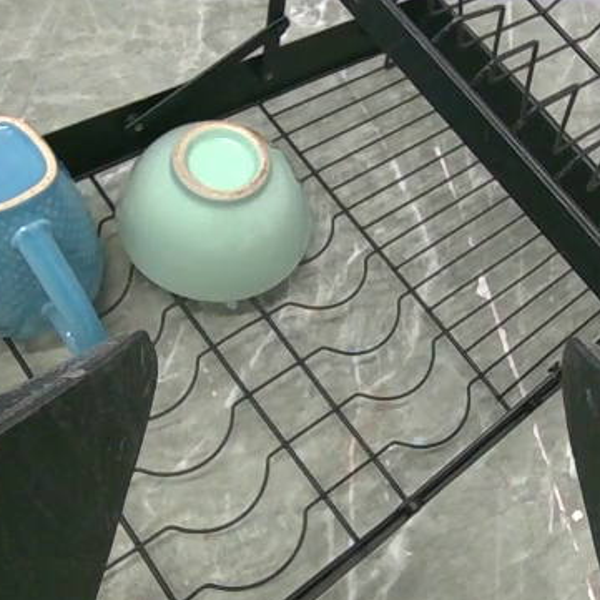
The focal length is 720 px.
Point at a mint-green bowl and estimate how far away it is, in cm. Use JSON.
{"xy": [213, 205], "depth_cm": 39.6}
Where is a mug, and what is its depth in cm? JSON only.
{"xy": [7, 221], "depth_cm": 31.6}
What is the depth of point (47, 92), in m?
0.496
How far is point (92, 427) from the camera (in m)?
0.118
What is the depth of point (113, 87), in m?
0.512
